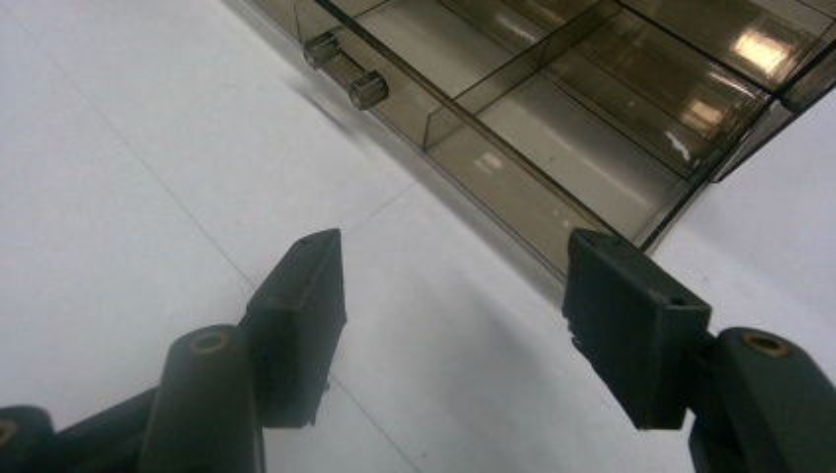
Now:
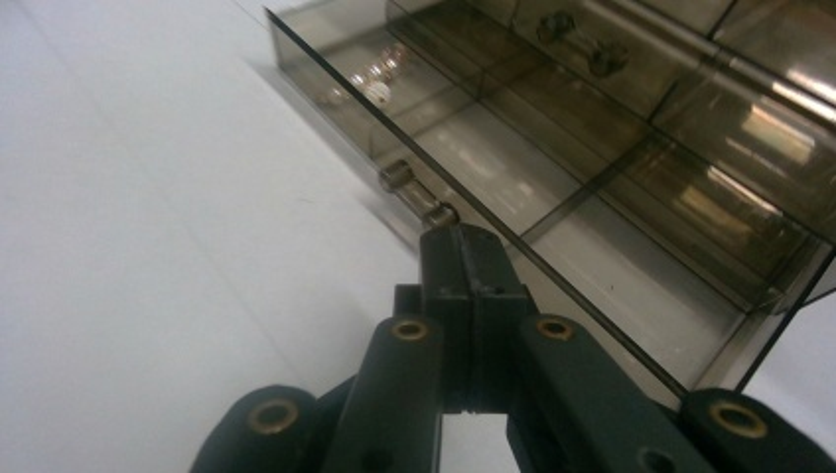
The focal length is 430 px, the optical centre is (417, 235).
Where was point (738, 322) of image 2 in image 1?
[677, 187]
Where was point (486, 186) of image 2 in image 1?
[424, 68]
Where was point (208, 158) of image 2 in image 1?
[123, 47]
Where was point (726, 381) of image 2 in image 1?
[663, 241]
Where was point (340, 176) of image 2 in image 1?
[268, 61]
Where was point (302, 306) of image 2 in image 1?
[226, 184]
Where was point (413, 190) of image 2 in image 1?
[339, 62]
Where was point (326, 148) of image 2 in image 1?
[253, 35]
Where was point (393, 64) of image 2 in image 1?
out of view
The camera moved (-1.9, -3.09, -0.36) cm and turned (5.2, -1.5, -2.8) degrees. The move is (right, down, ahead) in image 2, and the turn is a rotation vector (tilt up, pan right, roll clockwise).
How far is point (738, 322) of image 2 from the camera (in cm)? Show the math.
Match in image 1: (677, 187)
Lens distortion: small
Corrected for the turn = (677, 187) rotated by (-5.2, 1.5, 2.8) degrees = (692, 239)
Parallax in y = 239 - 322 = -83 px
Pixels from centre = 239 - 235 = 4 px
Depth = (focal length · move down - pixels from centre · move ahead) / parallax = (430 · (-3.09) - 4 · (-0.36)) / (-83) = (-1328.7 - (-1.44)) / (-83) = -1327.26 / (-83) = 16.0 cm
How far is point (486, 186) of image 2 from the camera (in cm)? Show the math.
Match in image 1: (424, 68)
Lens distortion: small
Corrected for the turn = (424, 68) rotated by (-5.2, 1.5, 2.8) degrees = (442, 112)
Parallax in y = 112 - 186 = -74 px
Pixels from centre = 112 - 235 = -123 px
Depth = (focal length · move down - pixels from centre · move ahead) / parallax = (430 · (-3.09) - (-123) · (-0.36)) / (-74) = (-1328.7 - 44.28) / (-74) = -1372.98 / (-74) = 18.6 cm
